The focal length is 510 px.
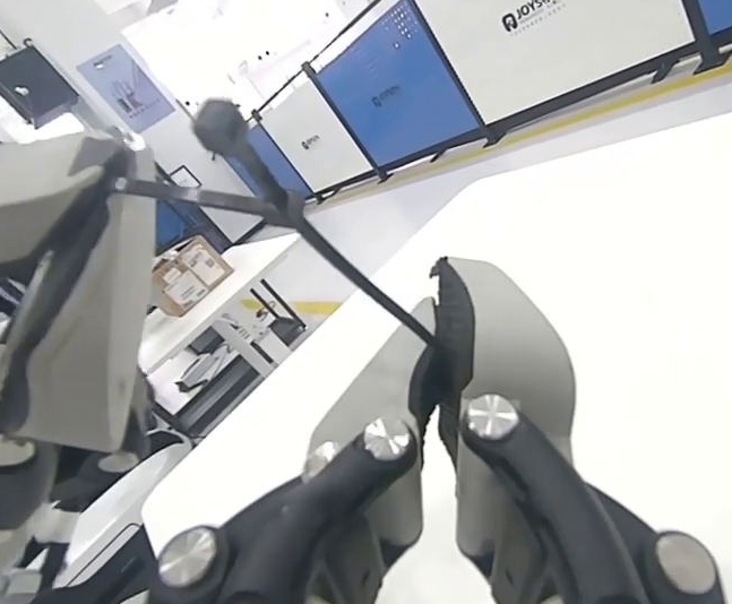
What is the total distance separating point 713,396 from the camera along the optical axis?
215 millimetres

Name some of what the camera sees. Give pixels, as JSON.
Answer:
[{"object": "zip tie", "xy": [350, 266]}]

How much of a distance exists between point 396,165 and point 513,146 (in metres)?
1.16

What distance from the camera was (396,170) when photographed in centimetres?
378.4

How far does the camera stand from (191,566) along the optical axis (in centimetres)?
7.5

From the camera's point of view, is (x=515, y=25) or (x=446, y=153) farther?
(x=446, y=153)

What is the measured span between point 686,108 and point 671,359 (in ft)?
6.55

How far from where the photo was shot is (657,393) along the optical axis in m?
0.24

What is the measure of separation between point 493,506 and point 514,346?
3.2 centimetres

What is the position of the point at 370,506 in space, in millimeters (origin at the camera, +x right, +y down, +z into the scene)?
(2, 32, 81)

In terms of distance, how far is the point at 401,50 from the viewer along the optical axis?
290.7 centimetres

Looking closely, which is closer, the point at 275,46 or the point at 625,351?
the point at 625,351

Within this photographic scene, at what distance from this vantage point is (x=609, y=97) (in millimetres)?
2272

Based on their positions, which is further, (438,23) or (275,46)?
(275,46)

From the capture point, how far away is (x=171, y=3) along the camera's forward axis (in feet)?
16.69

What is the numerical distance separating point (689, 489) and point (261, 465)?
1.174 ft

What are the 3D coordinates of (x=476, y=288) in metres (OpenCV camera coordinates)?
(0.025, -0.003, 0.109)

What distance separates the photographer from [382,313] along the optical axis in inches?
20.99
